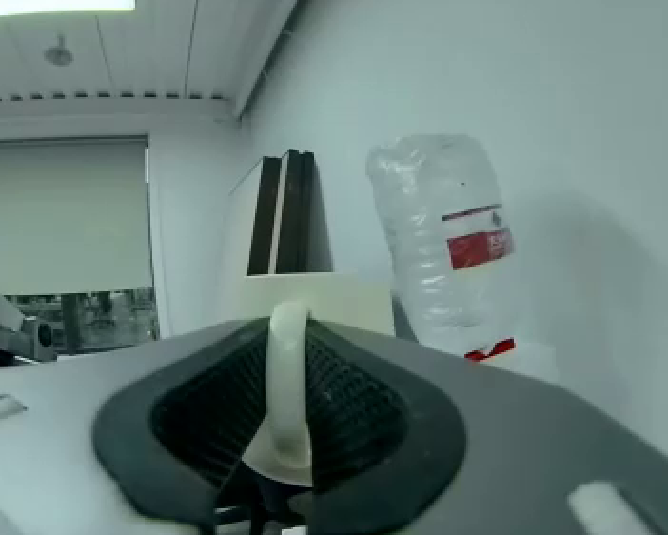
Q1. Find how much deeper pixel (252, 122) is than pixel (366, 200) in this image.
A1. About 3.8 ft

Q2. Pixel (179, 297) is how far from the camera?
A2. About 7.8 ft

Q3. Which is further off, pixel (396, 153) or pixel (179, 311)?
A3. Pixel (179, 311)

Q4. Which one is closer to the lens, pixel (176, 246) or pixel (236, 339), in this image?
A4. Pixel (236, 339)

